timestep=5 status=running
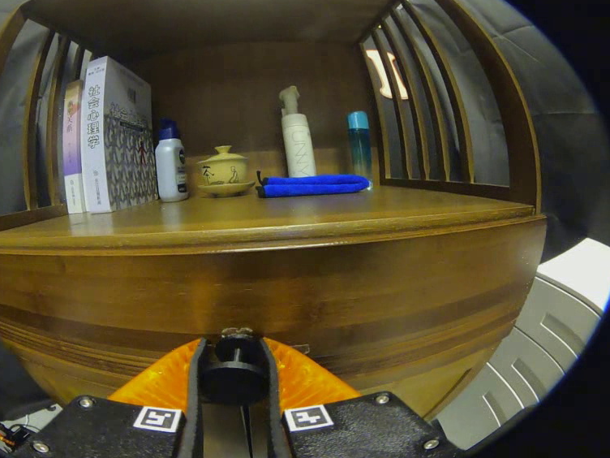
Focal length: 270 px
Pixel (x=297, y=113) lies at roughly 407 millimetres from the camera.
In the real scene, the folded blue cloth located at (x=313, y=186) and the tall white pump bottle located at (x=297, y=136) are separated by 122 millimetres, point to point.
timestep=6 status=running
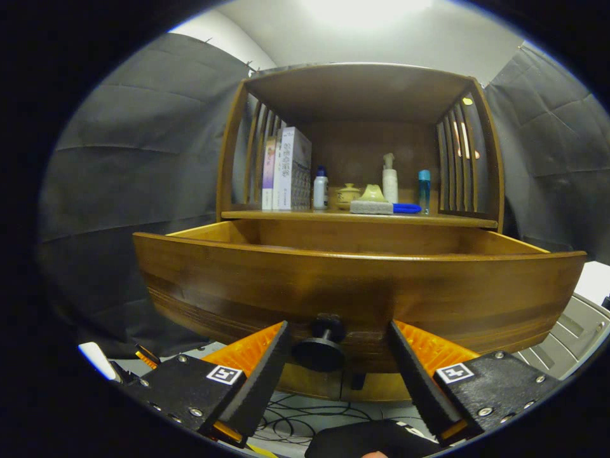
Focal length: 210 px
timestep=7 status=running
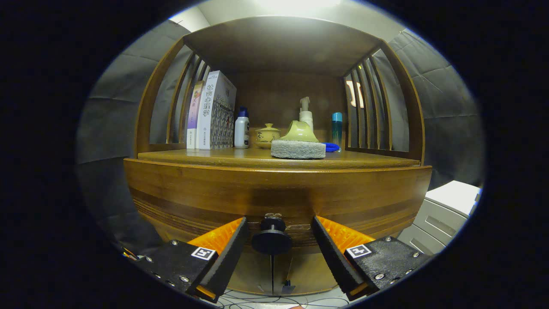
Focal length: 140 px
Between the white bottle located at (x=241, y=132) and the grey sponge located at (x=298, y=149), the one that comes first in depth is the grey sponge.
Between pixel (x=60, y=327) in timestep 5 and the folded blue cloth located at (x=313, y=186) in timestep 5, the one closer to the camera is pixel (x=60, y=327) in timestep 5.
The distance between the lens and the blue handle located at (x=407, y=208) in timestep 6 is 471 millimetres.
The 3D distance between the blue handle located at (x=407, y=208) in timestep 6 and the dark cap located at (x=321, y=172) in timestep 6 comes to 260 millimetres.
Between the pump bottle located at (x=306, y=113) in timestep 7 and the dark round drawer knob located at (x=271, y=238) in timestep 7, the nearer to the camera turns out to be the dark round drawer knob.
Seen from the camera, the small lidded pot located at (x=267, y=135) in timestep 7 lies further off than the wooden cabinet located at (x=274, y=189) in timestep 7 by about 240 millimetres.
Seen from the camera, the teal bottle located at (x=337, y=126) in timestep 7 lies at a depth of 414 millimetres.
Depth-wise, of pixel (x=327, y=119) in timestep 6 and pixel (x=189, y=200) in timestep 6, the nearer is pixel (x=327, y=119) in timestep 6.
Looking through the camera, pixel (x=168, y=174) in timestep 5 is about 325 millimetres away.
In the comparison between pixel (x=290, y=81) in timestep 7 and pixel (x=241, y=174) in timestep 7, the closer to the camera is pixel (x=241, y=174) in timestep 7.
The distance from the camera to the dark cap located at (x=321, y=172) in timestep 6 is 567 millimetres.
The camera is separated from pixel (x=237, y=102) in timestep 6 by 369 millimetres.
